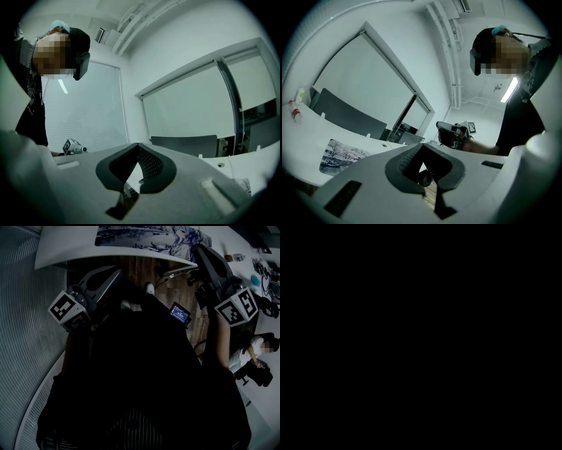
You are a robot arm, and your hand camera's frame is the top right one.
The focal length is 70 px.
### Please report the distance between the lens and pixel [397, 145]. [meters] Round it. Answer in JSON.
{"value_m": 0.93}

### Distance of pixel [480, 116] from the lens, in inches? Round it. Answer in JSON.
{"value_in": 92}

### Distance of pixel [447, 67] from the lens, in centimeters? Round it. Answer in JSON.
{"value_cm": 168}

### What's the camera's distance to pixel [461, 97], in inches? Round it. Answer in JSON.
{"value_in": 118}

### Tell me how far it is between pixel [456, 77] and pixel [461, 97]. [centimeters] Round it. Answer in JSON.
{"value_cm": 162}

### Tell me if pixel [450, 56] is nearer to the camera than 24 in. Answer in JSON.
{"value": false}

